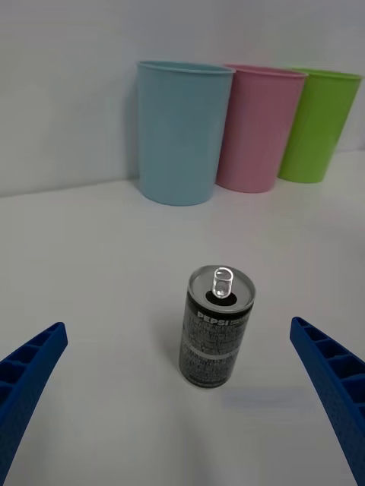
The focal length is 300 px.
| estimated width of the can at x=217, y=326 (m) | 0.05 |
| the can at x=217, y=326 depth value (m) | 0.22 |
